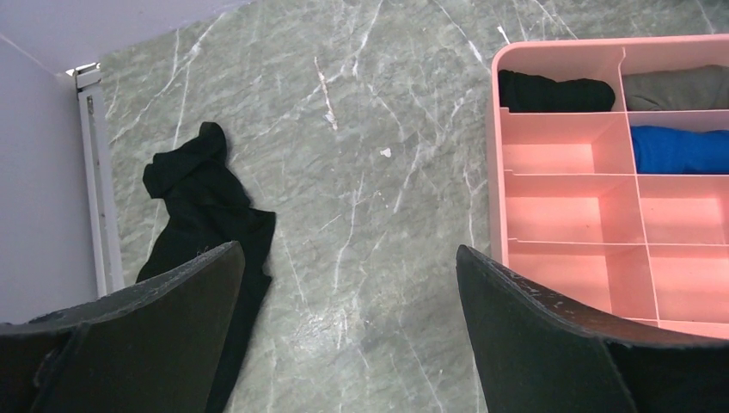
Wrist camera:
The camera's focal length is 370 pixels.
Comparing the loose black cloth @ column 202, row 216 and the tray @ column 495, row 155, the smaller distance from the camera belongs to the tray.
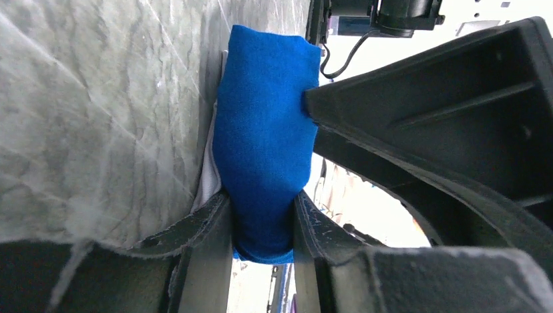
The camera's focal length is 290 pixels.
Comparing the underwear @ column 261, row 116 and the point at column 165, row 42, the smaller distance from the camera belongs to the point at column 165, row 42.
